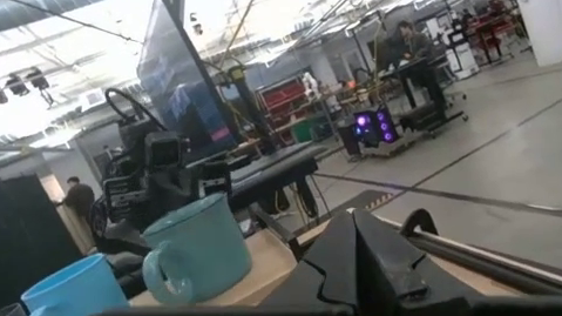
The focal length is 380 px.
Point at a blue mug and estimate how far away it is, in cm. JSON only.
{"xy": [200, 256], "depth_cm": 41.4}
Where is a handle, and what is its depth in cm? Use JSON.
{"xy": [180, 296], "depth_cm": 40.9}
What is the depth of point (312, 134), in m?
5.44
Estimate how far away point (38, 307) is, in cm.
38.0
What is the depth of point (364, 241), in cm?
8.7
